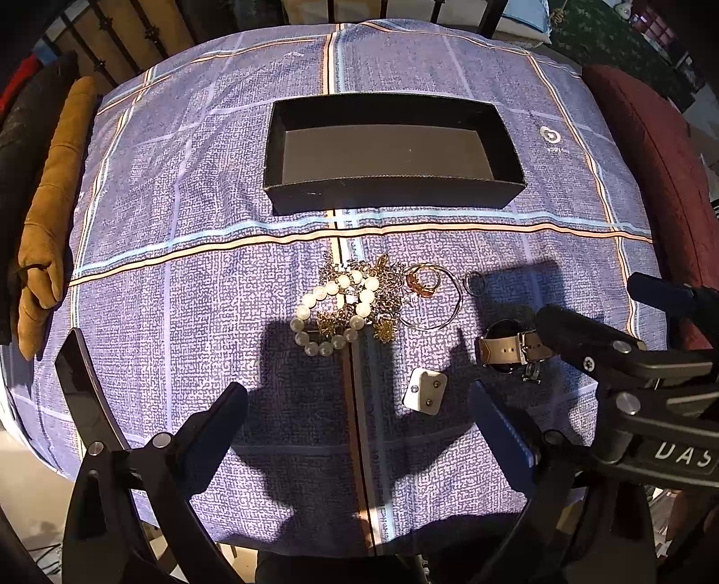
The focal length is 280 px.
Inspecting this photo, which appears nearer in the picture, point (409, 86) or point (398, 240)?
point (398, 240)

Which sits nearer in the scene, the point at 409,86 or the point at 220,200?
the point at 220,200

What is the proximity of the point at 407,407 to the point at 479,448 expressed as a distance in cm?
6.6

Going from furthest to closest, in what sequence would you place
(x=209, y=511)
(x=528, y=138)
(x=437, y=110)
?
(x=528, y=138)
(x=437, y=110)
(x=209, y=511)

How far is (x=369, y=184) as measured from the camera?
17.5cm

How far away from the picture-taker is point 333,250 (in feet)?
0.653

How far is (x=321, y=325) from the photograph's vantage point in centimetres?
18.4

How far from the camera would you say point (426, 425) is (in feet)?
0.561

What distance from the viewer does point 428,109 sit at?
0.662 feet

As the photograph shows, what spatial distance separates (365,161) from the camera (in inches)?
8.36

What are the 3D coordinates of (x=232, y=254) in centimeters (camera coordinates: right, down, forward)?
(-9.9, -3.7, 19.6)

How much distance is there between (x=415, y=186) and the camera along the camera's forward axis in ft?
0.582

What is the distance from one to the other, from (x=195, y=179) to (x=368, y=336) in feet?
0.700

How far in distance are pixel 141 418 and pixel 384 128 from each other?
0.338 meters

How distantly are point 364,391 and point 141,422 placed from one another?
0.637ft

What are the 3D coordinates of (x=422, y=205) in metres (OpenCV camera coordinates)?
(0.050, -0.078, 0.208)

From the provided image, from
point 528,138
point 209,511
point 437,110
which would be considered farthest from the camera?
point 528,138

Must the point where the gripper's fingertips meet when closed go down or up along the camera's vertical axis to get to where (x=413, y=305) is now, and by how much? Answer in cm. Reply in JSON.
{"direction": "up", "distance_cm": 3.3}

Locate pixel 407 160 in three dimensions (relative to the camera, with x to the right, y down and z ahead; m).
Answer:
(0.041, -0.123, 0.214)

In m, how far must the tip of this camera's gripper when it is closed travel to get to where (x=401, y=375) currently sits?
0.061

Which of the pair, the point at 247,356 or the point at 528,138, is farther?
the point at 528,138

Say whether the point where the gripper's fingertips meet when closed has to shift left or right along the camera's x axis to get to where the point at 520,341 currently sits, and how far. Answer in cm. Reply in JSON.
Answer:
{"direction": "right", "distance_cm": 9.3}

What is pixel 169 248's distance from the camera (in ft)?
0.639

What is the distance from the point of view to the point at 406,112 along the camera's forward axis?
0.207 metres

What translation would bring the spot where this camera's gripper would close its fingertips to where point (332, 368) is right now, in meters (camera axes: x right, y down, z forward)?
(-0.018, 0.009, 0.050)

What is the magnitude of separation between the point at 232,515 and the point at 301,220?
0.246 m

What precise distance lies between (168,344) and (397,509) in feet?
0.704
